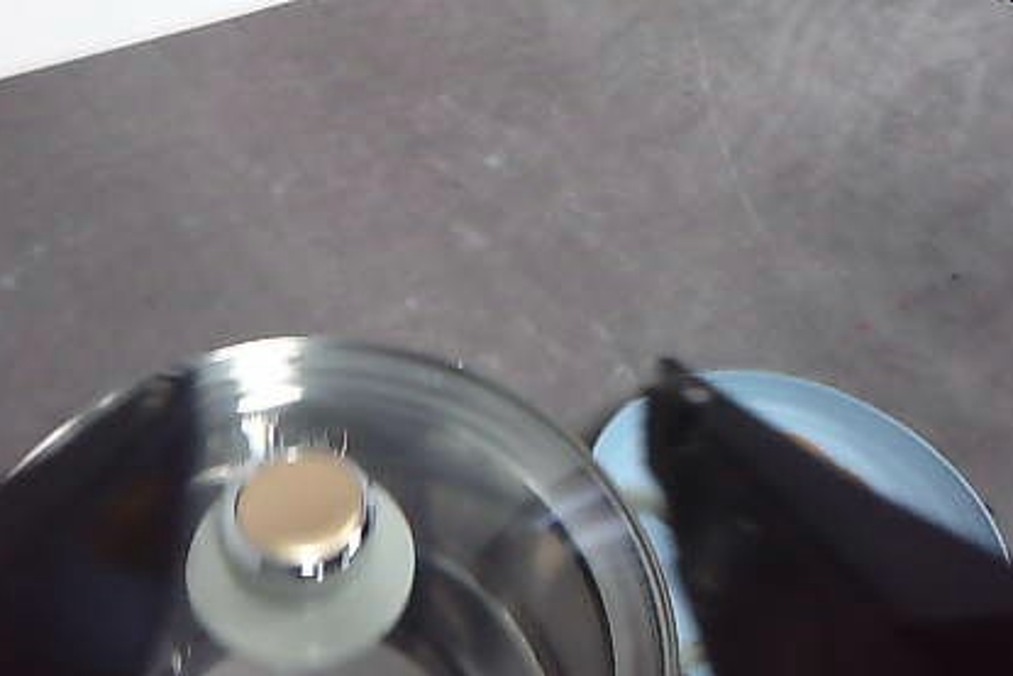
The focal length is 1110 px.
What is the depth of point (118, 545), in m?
0.10
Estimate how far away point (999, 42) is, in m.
0.96
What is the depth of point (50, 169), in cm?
74.5
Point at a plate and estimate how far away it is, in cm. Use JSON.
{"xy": [857, 440], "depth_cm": 58.3}
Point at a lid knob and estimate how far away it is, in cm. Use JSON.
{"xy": [301, 528], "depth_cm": 31.8}
